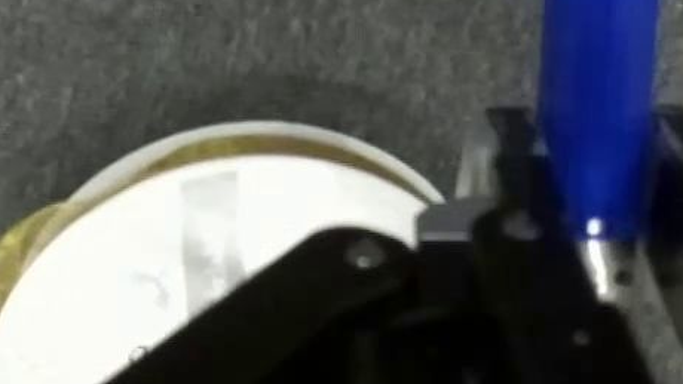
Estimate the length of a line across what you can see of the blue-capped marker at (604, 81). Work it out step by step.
Actual size ≈ 1.6 cm
Opposite edges: (540, 78), (654, 84)
Apparent size = √((654 − 540)² + (84 − 78)²) = 114 px
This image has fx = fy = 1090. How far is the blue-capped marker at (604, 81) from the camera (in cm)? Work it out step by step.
Depth = focal length × actual size / apparent size = 1090 × 1.6 / 114 = 15.3 cm
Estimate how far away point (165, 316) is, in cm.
19.6
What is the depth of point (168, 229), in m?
0.192
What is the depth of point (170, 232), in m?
0.192
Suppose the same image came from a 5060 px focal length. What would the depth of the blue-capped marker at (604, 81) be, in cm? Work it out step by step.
Depth = focal length × actual size / apparent size = 5060 × 1.6 / 114 = 71.0 cm
